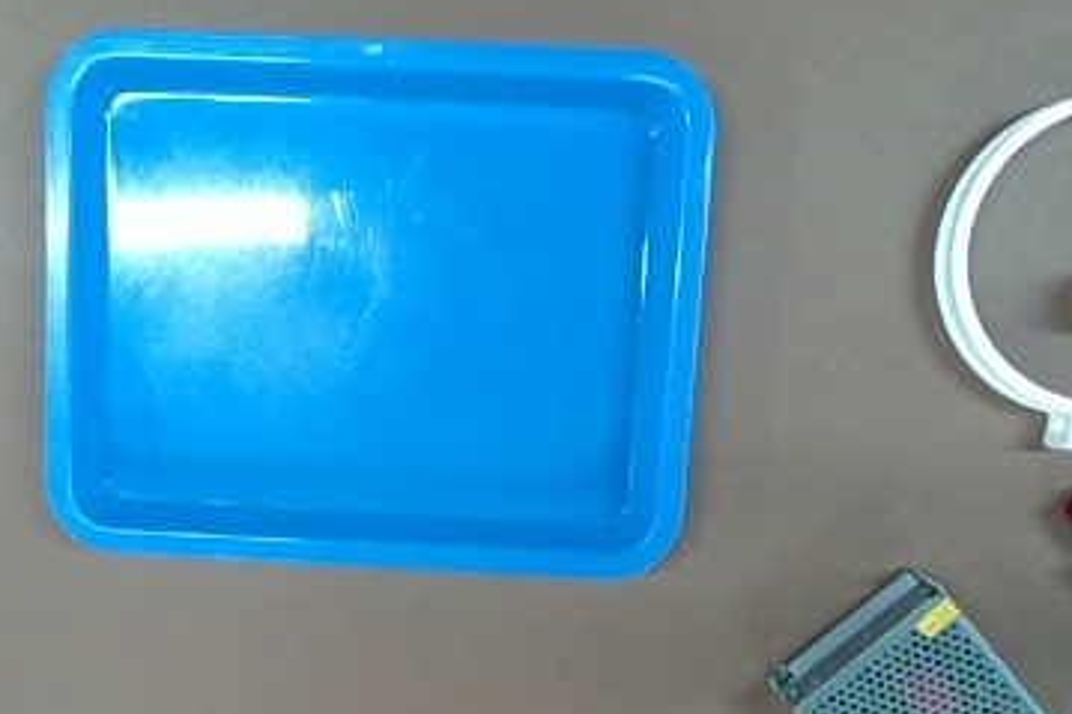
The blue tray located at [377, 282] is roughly 332 mm across.
